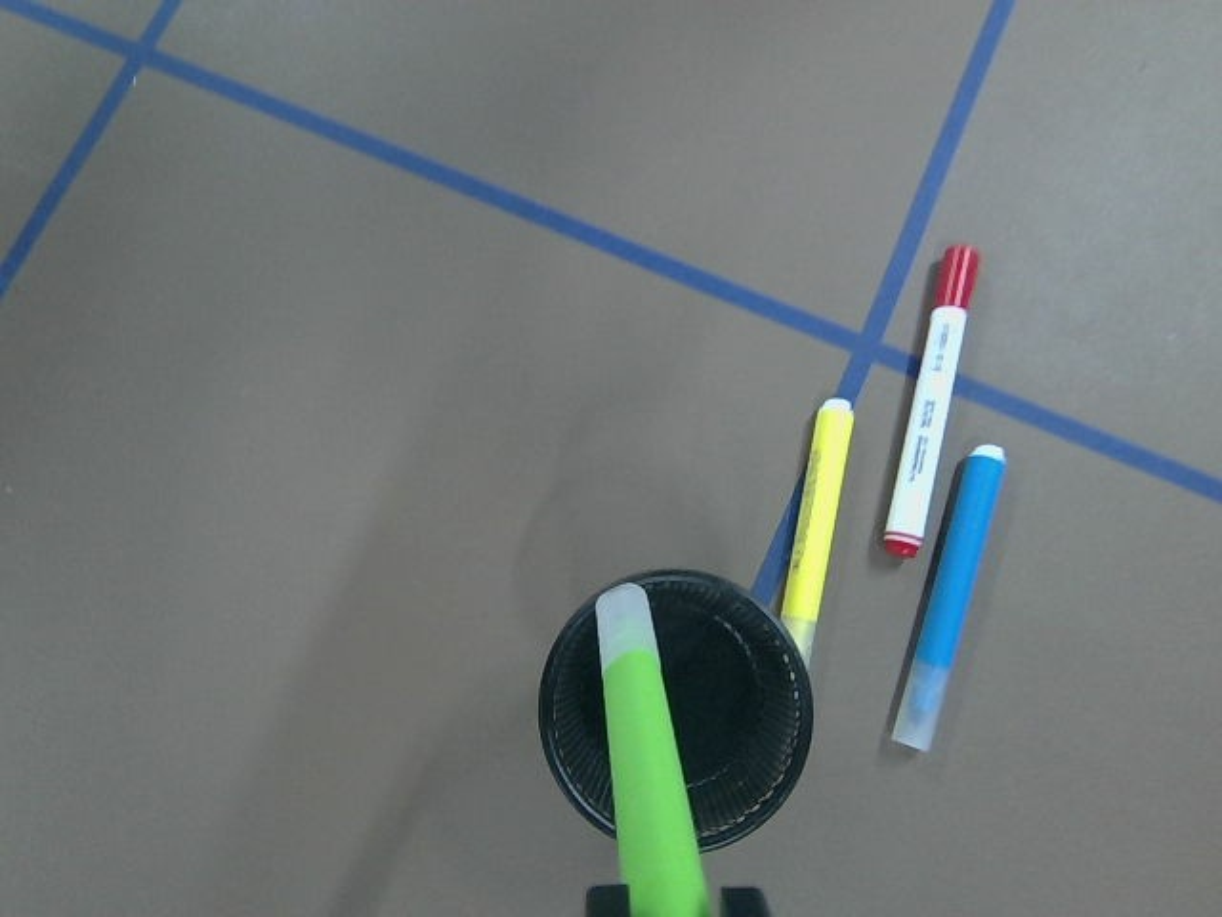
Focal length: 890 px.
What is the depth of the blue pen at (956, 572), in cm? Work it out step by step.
Actual size ≈ 13.3 cm
Opposite edges: (910, 745), (990, 446)
Size in pixels = √((990 − 910)² + (745 − 446)²) = 310 px
Distance from the camera = focal length × actual size / size in pixels = 890 × 13.3 / 310 = 38.2 cm
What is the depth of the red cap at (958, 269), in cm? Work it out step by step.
Actual size ≈ 2.8 cm
Opposite edges: (951, 304), (964, 246)
Size in pixels = √((964 − 951)² + (304 − 246)²) = 59 px
Distance from the camera = focal length × actual size / size in pixels = 890 × 2.8 / 59 = 42.2 cm
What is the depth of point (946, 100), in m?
0.433
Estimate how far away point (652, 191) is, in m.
0.430
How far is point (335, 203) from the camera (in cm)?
43.6
